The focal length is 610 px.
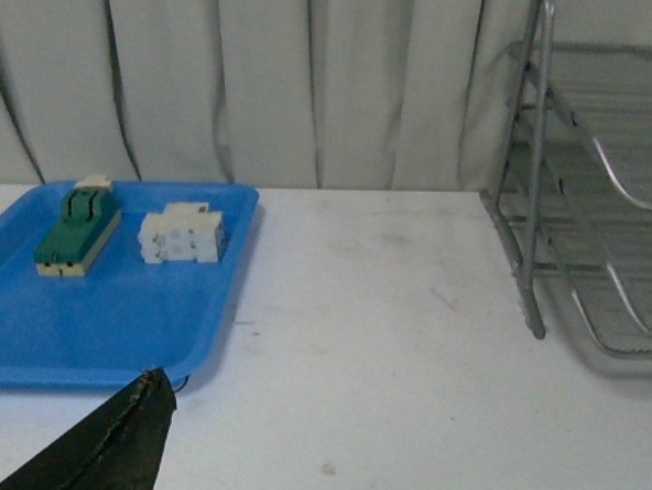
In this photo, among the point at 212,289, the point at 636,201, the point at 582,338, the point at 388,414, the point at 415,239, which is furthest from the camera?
the point at 415,239

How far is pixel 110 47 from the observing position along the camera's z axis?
26.63 inches

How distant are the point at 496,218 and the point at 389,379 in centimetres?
29.3

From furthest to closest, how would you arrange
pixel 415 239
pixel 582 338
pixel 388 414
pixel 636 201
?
pixel 415 239 → pixel 582 338 → pixel 388 414 → pixel 636 201

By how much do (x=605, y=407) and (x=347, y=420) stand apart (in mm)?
195

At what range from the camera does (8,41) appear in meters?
0.664

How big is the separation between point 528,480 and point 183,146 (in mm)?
526

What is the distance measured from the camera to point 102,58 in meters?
0.675

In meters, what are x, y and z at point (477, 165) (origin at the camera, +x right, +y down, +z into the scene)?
(0.184, -0.096, 0.729)

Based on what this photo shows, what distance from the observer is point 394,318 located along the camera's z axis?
542mm

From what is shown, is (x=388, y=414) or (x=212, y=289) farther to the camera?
(x=212, y=289)

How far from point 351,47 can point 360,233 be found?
0.200 m

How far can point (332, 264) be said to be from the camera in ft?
2.038

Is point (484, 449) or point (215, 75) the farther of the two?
point (215, 75)

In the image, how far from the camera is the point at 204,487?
0.389 meters

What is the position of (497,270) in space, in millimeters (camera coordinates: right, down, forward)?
(175, 26, 610)

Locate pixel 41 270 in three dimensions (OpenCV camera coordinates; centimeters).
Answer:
(-27.5, 2.4, 59.7)

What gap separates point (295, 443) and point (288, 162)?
39.0 centimetres

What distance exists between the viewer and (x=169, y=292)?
57.7cm

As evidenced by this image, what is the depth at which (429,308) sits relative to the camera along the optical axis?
555 millimetres

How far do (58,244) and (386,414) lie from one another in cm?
36.6

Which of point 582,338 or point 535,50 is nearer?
point 582,338

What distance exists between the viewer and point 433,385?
46.8cm
